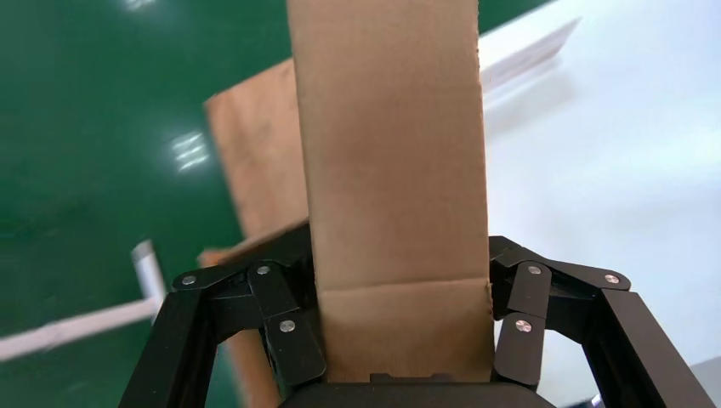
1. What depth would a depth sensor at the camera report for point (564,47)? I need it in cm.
53.3 centimeters
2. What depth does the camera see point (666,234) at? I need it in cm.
52.8 centimeters
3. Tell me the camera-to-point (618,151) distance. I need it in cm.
52.6 centimeters
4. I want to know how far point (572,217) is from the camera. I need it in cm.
54.6 centimeters
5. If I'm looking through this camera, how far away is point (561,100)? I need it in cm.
53.5 centimeters
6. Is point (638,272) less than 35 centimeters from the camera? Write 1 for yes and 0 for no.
0
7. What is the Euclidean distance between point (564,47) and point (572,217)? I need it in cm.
24.8 centimeters
